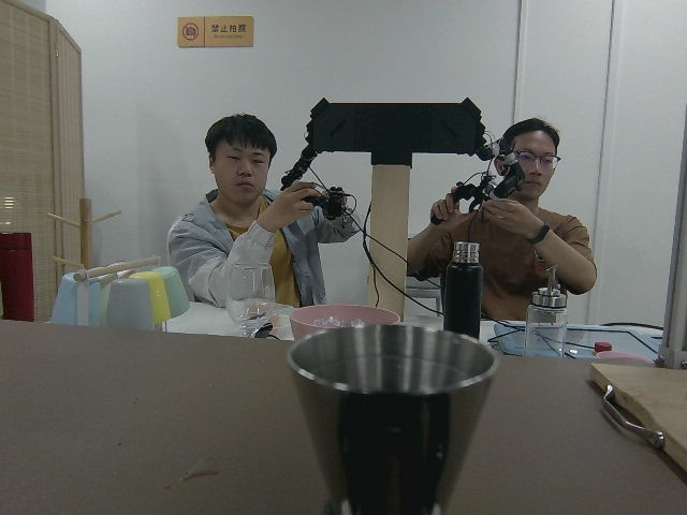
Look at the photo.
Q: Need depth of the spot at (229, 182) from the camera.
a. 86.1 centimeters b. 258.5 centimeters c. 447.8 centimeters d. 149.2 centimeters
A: d
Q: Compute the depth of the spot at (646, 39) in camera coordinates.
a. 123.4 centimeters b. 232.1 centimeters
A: b
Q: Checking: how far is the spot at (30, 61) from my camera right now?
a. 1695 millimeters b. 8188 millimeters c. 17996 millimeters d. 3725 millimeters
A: a
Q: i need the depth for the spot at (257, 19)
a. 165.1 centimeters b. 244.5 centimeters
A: b
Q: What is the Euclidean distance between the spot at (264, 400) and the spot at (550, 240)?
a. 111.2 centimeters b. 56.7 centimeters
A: a
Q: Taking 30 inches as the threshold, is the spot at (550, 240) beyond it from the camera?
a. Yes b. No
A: a
